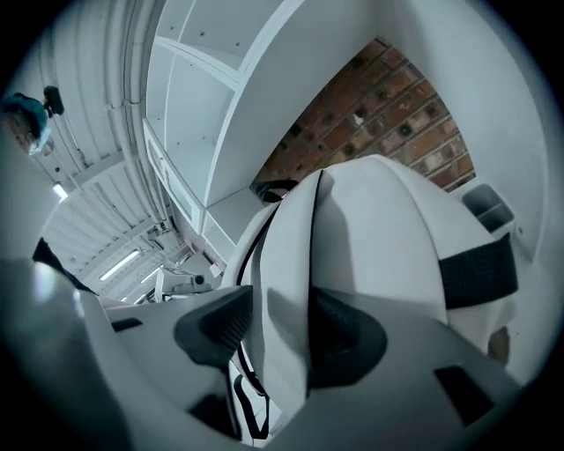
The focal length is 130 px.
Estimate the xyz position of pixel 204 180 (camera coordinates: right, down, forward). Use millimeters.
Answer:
(-301, -171, 482)

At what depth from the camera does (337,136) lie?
0.358 meters

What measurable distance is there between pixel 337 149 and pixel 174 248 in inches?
170.06

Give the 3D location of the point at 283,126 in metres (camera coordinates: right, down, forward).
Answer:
(0.010, -0.277, 0.334)

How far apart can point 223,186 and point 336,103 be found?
43.8cm

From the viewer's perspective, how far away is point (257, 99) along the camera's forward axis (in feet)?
0.609

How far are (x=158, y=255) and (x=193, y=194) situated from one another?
418.8cm

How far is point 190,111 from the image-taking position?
35.1 cm

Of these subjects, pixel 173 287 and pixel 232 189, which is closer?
pixel 173 287

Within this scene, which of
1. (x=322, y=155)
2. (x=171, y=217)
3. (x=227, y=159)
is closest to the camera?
(x=227, y=159)

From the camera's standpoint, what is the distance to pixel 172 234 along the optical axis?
9.761 ft

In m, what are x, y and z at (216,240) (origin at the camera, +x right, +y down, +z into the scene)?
(-0.341, 0.093, 0.674)

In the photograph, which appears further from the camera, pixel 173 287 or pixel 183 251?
pixel 183 251

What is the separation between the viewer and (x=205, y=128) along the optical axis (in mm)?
478

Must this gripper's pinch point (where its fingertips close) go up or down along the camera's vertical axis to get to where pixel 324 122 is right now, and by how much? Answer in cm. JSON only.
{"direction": "up", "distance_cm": 37.0}

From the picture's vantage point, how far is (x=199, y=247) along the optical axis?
2471mm

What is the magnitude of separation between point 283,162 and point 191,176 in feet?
1.217

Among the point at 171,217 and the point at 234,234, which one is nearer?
the point at 234,234

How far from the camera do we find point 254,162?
1.409 ft

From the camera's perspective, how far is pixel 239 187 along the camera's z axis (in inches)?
20.67

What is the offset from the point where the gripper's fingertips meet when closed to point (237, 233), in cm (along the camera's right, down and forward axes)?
(-15.0, -1.2, 37.4)

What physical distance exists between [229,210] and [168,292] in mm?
362

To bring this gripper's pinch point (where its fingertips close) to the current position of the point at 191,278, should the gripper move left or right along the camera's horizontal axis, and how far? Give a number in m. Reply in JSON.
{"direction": "left", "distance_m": 0.168}

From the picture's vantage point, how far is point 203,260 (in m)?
2.382

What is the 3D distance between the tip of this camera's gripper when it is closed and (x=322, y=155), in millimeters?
449

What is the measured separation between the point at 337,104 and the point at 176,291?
24.00 inches

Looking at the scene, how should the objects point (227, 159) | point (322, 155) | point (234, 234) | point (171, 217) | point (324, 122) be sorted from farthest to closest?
point (171, 217), point (234, 234), point (322, 155), point (324, 122), point (227, 159)
